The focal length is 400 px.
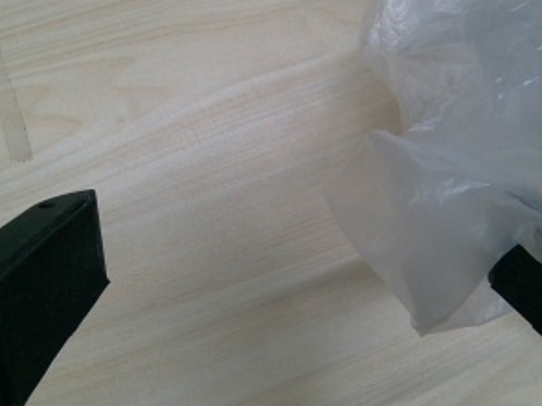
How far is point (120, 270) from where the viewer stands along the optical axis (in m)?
0.16

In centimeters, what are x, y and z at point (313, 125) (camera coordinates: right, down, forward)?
(1.9, -3.4, 17.5)

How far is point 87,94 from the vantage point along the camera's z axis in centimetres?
17.5

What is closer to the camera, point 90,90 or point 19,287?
point 19,287

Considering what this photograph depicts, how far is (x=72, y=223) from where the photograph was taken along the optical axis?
8.0cm

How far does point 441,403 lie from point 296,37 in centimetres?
16.6

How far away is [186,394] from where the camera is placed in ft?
0.49

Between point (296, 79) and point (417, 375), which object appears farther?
point (296, 79)

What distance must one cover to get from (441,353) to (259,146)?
11.1 centimetres

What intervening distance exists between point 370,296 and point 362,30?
112mm

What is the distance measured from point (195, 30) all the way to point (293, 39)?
4.5 centimetres

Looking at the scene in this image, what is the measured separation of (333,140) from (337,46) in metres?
0.05

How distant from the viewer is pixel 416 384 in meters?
0.15

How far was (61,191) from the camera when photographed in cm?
16.5

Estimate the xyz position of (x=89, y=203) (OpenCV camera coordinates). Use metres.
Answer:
(-0.039, 0.000, 0.086)

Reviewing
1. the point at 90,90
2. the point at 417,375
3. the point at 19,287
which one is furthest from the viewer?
the point at 90,90

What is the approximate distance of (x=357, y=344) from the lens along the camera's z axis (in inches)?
6.11

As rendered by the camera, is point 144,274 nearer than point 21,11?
Yes

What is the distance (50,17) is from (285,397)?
0.641ft

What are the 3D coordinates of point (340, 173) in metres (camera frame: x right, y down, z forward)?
(0.029, -0.012, 0.169)

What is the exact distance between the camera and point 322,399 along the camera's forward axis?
0.493 ft

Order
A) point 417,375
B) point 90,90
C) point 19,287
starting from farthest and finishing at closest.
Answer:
point 90,90
point 417,375
point 19,287

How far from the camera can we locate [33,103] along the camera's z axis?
0.568 ft
